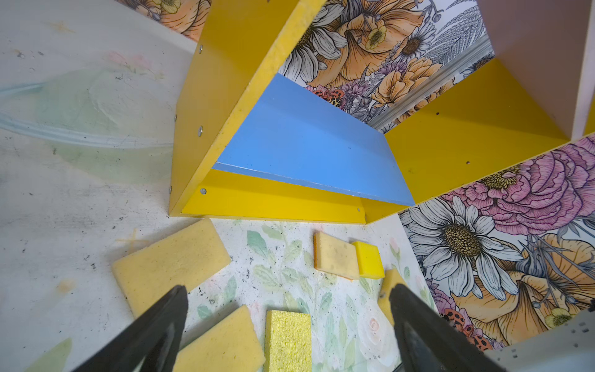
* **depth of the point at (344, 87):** 75 cm
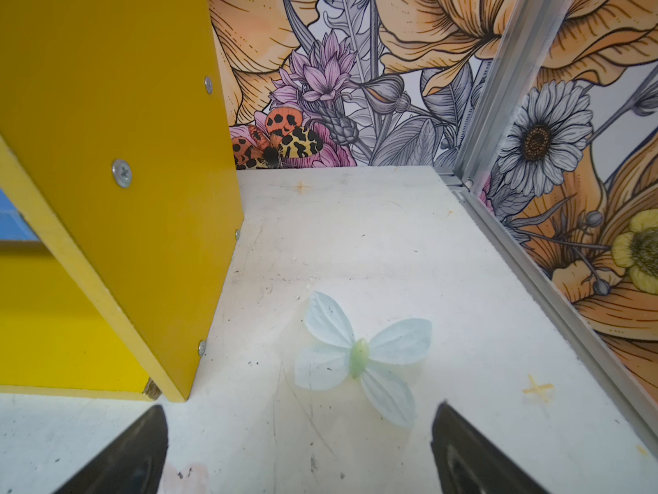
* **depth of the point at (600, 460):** 18 cm
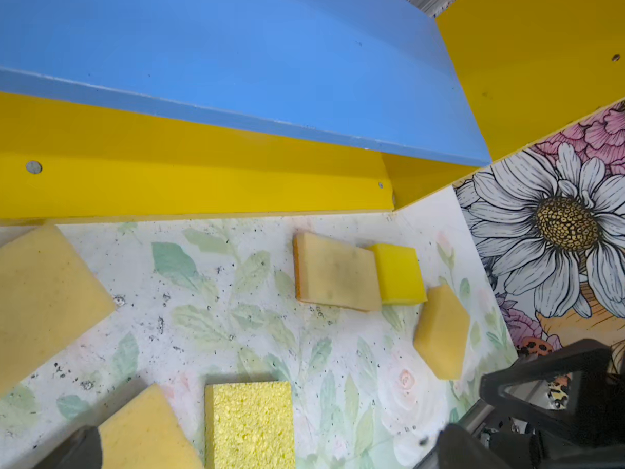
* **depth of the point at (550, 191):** 71 cm
